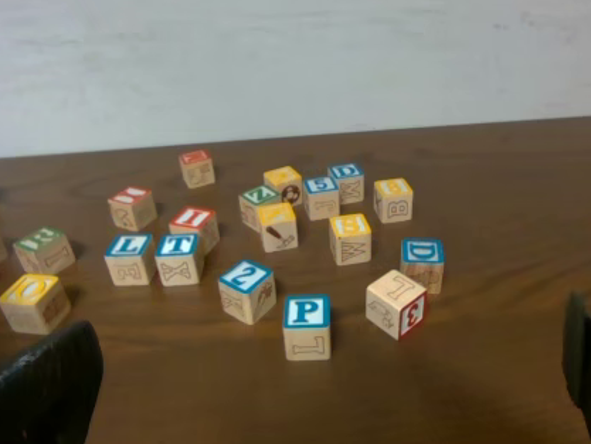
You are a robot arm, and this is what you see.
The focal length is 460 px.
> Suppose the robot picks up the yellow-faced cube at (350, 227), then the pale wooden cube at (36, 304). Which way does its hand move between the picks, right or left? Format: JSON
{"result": "left"}
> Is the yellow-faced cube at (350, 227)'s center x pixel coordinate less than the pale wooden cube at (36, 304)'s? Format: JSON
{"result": "no"}
